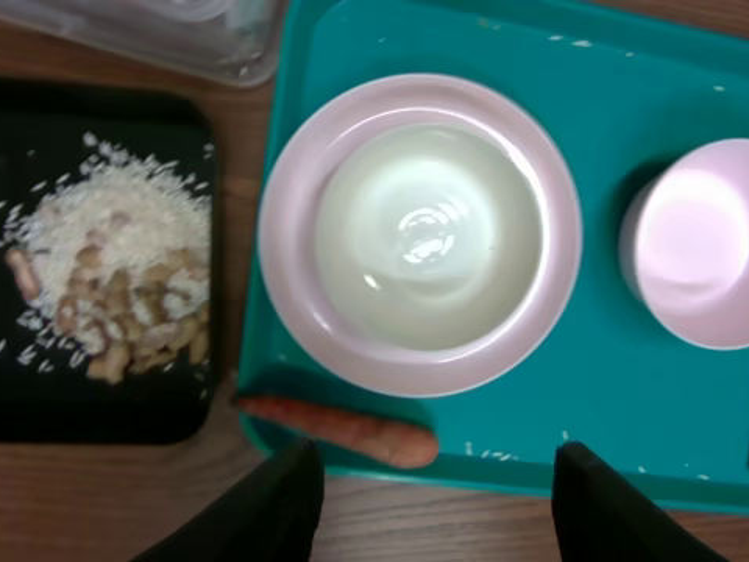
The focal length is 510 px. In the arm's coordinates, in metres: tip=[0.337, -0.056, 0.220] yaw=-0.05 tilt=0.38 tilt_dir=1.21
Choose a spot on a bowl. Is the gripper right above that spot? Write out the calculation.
Bowl: pixel (724, 239)
Spot straight below the gripper: (394, 306)
Offset right in the picture ≈ 0.214 m
Offset up in the picture ≈ 0.043 m
Picture right, in the arm's axes = (cos(yaw), sin(yaw)) = (cos(-0.05), sin(-0.05)) = (0.999, -0.050)
Picture up, in the arm's axes = (-sin(yaw), cos(yaw)) = (0.050, 0.999)
Move = offset right * picture right + offset up * picture up = 0.214 * (0.999, -0.050) + 0.043 * (0.050, 0.999) = (0.216, 0.032) m
Goal = tip + move = (0.337, -0.056) + (0.216, 0.032) = (0.553, -0.024) m
Distance to move = sqrt(0.216^2 + 0.032^2) = 0.218 m
Lined up (within 0.02 m)? 0.218 >= 0.02, so no
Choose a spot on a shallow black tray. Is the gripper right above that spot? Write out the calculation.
Shallow black tray: pixel (13, 124)
Spot straight below the gripper: (394, 306)
Offset right in the picture ≈ -0.212 m
Offset up in the picture ≈ 0.102 m
Picture right, in the arm's axes = (cos(yaw), sin(yaw)) = (cos(-0.05), sin(-0.05)) = (0.999, -0.050)
Picture up, in the arm's axes = (-sin(yaw), cos(yaw)) = (0.050, 0.999)
Move = offset right * picture right + offset up * picture up = -0.212 * (0.999, -0.050) + 0.102 * (0.050, 0.999) = (-0.207, 0.112) m
Goal = tip + move = (0.337, -0.056) + (-0.207, 0.112) = (0.130, 0.056) m
Distance to move = sqrt((-0.207)^2 + 0.112^2) = 0.235 m
Lined up (within 0.02 m)? 0.235 >= 0.02, so no
